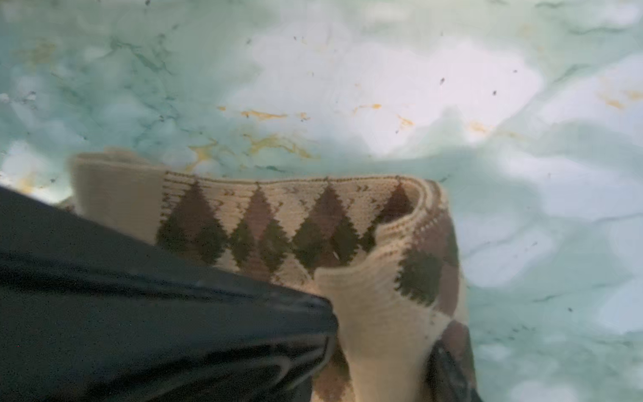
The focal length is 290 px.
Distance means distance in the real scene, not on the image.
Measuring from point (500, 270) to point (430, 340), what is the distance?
0.04 meters

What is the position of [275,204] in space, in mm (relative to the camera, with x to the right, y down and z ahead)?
(-16, 1, 108)

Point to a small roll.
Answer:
(381, 237)

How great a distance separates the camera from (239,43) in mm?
116

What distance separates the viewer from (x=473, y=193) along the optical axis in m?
0.09

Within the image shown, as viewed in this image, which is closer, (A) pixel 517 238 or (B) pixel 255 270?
(A) pixel 517 238

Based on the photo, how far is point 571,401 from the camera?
0.281ft

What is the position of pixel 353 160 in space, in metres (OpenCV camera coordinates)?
(0.013, -0.014, 0.104)

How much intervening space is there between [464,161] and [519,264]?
38 mm

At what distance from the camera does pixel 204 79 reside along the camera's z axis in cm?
12.2

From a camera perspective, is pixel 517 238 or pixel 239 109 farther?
pixel 239 109

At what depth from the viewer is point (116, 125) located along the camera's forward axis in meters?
0.14

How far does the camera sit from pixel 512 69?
8.5 centimetres

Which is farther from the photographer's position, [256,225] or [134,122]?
[134,122]

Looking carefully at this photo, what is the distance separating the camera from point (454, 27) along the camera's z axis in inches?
3.53

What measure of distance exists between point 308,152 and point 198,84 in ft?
0.17

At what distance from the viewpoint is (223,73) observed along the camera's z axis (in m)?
0.12

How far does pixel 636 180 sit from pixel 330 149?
102 millimetres
